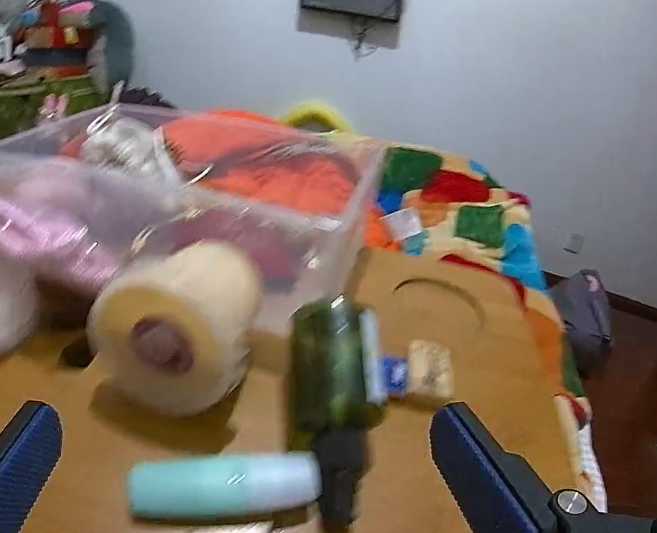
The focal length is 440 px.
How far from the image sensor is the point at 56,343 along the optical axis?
7.88 inches

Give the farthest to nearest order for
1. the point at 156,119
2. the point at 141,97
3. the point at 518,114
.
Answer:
the point at 518,114 > the point at 141,97 > the point at 156,119

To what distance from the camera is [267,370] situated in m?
0.219

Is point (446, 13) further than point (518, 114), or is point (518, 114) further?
point (518, 114)

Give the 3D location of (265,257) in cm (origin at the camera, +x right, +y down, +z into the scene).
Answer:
(-3.2, -0.5, 22.4)

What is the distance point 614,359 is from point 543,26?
1.365m

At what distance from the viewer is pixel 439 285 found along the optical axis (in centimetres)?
33.6

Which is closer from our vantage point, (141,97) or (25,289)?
(25,289)

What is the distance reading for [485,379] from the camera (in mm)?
250

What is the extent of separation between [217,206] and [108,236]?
8.0 cm

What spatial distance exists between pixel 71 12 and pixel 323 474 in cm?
202.1

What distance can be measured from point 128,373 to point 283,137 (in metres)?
0.234

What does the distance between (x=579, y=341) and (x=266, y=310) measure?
1.425 meters

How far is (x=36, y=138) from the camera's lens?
0.277 metres

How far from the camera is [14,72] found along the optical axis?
4.648ft

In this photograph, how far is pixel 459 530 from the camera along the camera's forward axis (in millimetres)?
161

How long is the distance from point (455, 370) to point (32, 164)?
0.285 meters

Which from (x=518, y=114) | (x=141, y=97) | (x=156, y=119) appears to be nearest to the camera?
(x=156, y=119)

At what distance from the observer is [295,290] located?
23.1cm

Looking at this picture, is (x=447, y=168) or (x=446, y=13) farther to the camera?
(x=446, y=13)

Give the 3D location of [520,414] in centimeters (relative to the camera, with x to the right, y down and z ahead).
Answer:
(11.4, 8.2, 22.9)

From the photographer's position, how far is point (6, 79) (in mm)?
1411

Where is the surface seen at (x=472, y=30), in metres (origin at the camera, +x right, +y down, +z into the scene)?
(0.625, -0.942, 1.555)
